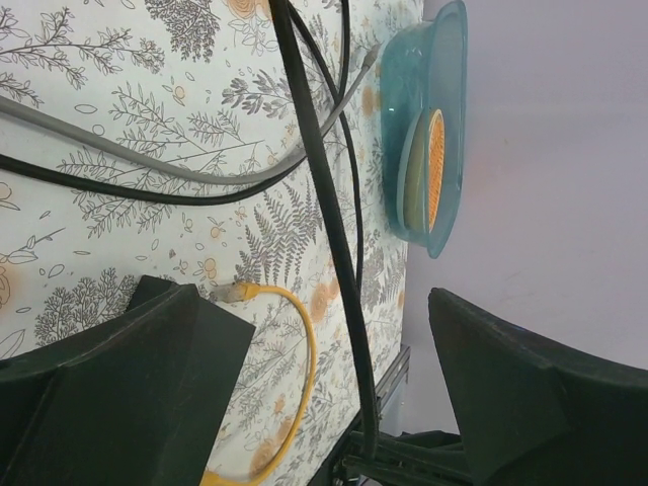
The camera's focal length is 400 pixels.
### Relative to the camera, is the point at [61, 344] farther off than the point at [606, 171]? (Y/N)
N.

### Tell me if the point at [219, 404] is beyond 100 mm from the camera. (Y/N)
Y.

### Distance of the point at [635, 264] from the lens? [mm] Roughly is fine. Tell me briefly.
Looks like 655 mm.

### Looking at this photo, what's the depth of the point at [124, 280]? [mm] Roughly is fine. Tell me briefly.
227 mm, roughly.

